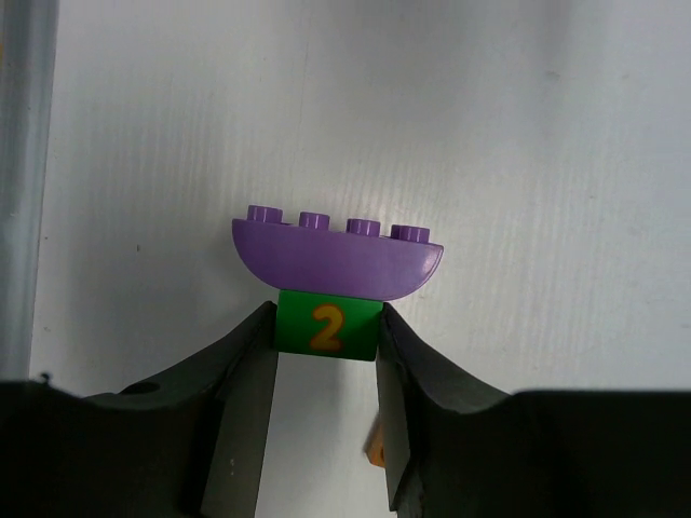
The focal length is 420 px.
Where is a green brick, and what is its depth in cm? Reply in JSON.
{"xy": [332, 326], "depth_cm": 12.7}
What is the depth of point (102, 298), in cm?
16.5
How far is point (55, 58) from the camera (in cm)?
15.7
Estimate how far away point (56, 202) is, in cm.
16.0
